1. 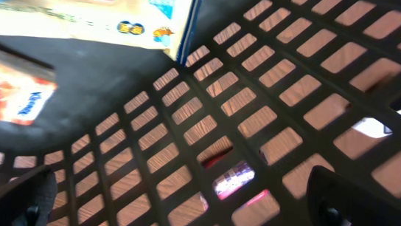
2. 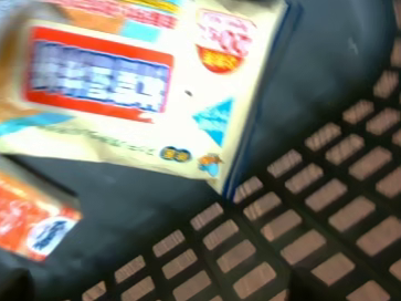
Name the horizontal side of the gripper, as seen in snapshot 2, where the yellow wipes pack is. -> left
